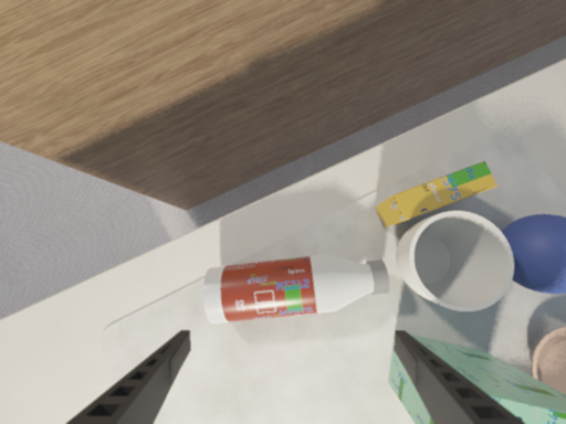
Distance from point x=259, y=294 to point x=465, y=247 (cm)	18.7
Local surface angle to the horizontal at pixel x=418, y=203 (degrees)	0
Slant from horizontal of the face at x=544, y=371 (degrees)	1
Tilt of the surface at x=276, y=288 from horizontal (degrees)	4
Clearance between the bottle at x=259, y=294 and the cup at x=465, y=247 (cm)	1.0
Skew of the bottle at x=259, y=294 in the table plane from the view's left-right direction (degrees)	6
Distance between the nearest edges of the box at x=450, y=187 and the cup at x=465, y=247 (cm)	0.4
